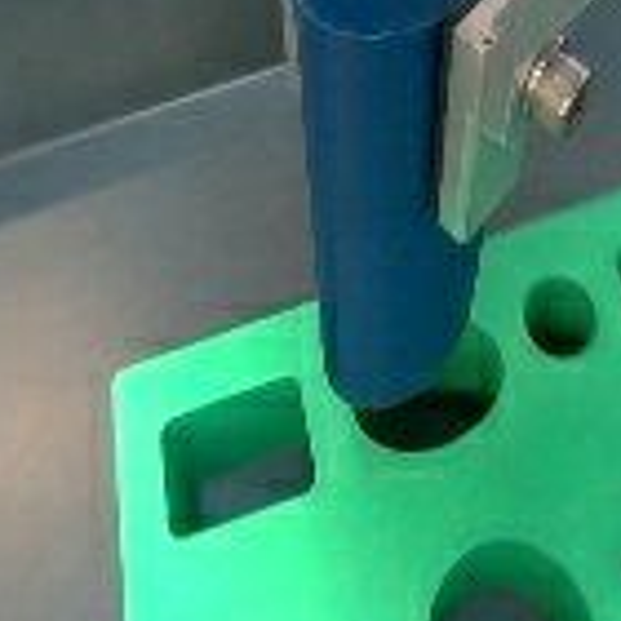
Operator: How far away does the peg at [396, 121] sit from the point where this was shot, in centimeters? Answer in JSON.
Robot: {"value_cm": 11.8}
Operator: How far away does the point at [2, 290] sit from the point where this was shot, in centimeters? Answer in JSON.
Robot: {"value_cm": 35.6}
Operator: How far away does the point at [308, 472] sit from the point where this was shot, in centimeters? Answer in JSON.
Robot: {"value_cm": 29.0}
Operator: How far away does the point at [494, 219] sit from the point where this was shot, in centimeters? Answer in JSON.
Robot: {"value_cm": 32.9}
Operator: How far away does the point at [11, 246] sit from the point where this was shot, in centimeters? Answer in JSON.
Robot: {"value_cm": 36.6}
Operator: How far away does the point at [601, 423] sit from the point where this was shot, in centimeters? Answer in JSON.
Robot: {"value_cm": 23.4}
